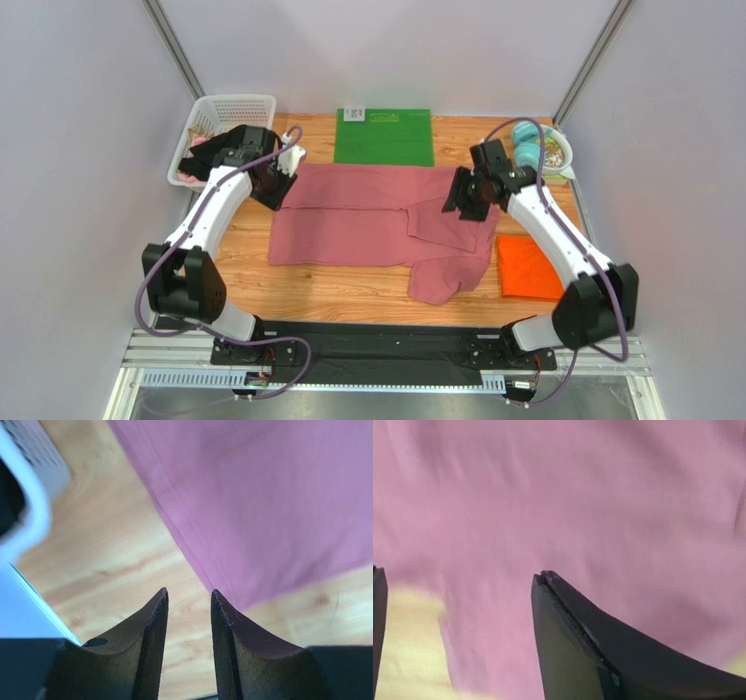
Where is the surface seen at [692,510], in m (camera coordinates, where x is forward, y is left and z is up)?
(0.283, -0.067, 0.026)

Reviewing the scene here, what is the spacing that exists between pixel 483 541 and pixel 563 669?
0.215 meters

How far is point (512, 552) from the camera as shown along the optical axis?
0.316 meters

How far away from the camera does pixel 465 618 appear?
1.149 feet

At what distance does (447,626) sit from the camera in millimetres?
357

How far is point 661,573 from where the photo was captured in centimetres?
30.5

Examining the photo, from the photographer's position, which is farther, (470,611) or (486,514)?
(470,611)

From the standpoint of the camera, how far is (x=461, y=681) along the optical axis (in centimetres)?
38.2

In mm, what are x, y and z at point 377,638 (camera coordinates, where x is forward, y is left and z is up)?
(133, 48, -21)

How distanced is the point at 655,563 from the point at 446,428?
139mm

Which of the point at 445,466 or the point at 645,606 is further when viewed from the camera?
the point at 645,606

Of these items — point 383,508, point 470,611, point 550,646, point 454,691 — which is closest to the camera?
point 550,646

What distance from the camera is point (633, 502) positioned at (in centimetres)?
28.6

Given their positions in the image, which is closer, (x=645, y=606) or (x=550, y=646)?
(x=550, y=646)

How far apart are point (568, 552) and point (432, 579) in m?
0.096

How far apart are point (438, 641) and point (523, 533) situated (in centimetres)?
11.5

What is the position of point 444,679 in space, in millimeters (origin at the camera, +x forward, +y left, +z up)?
(384, 86, -88)

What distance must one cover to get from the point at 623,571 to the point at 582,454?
74mm

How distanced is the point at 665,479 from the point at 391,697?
276 millimetres

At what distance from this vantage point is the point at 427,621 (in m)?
0.359

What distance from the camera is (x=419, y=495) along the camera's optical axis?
1.009 ft

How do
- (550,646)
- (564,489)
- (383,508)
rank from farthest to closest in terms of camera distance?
(383,508), (564,489), (550,646)

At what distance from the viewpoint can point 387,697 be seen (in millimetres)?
409
